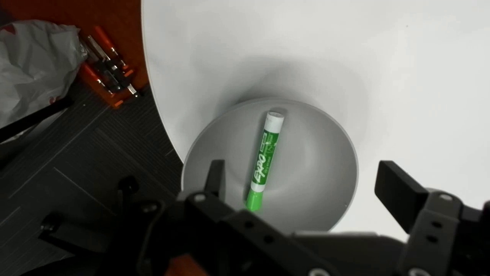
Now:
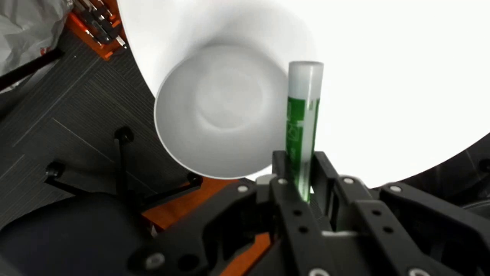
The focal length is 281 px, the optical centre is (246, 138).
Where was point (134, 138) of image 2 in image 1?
[139, 189]
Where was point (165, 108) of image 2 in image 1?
[195, 169]
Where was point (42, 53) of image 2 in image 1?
[51, 102]
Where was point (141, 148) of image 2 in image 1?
[145, 199]
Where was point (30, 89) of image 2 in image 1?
[34, 138]
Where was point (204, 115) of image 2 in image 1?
[235, 175]
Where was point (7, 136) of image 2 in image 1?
[4, 187]
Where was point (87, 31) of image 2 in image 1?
[99, 80]
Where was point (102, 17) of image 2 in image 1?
[115, 66]
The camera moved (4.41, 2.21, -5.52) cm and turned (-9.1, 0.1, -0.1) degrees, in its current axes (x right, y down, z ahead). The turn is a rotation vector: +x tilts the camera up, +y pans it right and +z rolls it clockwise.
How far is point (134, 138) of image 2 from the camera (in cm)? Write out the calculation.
Same point in image 1: (139, 189)
Lens distortion: small
With the camera's turn undone = (139, 189) rotated by (9.1, -0.1, 0.1) degrees = (140, 144)
Disparity in x = 140 − 134 = 6 px, too small to triangulate
Estimated depth ≈ 125.7 cm
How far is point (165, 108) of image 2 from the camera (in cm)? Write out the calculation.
Same point in image 1: (195, 169)
Lens distortion: small
With the camera's turn undone = (195, 169) rotated by (9.1, -0.1, 0.1) degrees = (195, 124)
Disparity in x = 195 − 165 = 30 px
Pixels from centre = 195 − 246 = -51 px
Depth = (focal length × move right − pixels from centre × move ahead) / disparity = (281 × 4.41 − (-51) × (-5.52)) / 30 = (1239.21 − 281.52) / 30 = 957.69 / 30 = 31.9 cm
